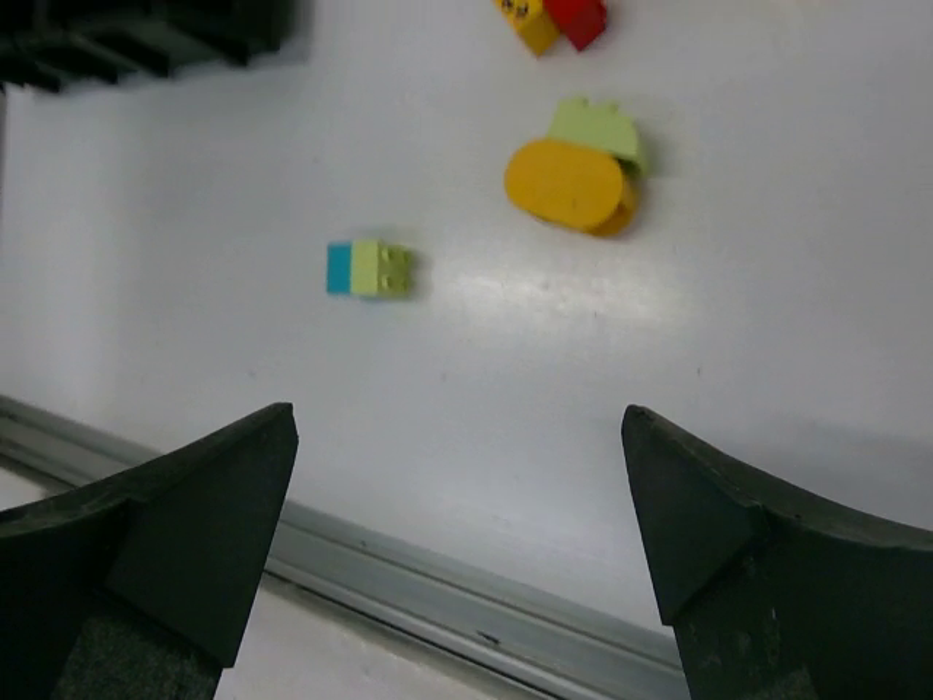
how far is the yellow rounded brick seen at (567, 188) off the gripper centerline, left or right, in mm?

Something like 48 mm right.

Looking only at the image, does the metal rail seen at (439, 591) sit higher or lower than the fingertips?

The metal rail seen at (439, 591) is lower in the image.

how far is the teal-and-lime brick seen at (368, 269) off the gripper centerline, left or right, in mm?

Something like 60 mm left.

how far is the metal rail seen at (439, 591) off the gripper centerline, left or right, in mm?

Something like 19 mm left.

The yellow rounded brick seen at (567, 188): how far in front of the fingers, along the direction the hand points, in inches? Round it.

It's 6 in.

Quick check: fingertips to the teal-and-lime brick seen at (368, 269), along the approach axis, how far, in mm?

Roughly 169 mm.

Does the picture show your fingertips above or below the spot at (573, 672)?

The fingertips appear above the spot at (573, 672) in the picture.

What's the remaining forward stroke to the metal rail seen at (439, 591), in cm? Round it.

3 cm or so.

